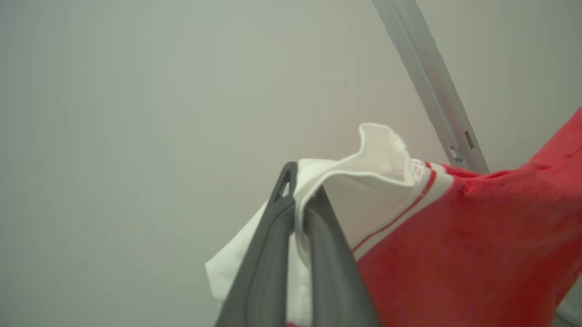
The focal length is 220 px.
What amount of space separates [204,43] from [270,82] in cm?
11.0

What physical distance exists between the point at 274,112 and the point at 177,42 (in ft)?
0.56

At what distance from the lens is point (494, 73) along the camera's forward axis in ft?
1.18

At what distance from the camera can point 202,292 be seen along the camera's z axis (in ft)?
1.06

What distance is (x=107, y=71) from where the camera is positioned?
1.000 ft

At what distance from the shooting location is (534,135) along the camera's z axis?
382 millimetres

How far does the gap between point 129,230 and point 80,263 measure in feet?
0.31

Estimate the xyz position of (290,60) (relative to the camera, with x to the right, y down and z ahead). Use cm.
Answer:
(0.0, -14.2, 32.7)

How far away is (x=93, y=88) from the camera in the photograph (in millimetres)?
305

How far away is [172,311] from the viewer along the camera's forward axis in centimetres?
31.9

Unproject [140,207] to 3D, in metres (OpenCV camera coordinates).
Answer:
(-0.218, 0.074, 0.316)

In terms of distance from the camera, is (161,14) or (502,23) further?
(502,23)

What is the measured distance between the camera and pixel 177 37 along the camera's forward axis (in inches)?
12.24

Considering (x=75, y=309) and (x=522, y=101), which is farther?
(x=522, y=101)

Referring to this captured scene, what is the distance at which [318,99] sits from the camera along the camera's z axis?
329 mm

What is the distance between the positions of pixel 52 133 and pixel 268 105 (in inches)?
12.44
